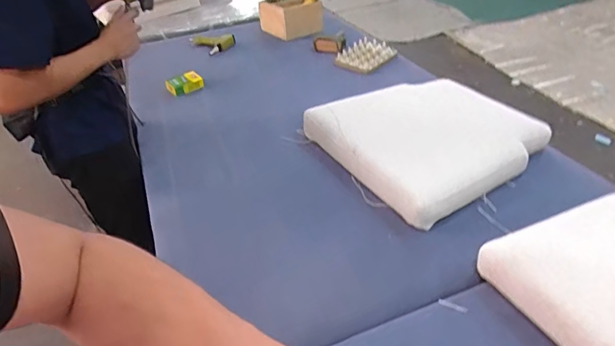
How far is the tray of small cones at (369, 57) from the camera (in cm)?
169.2
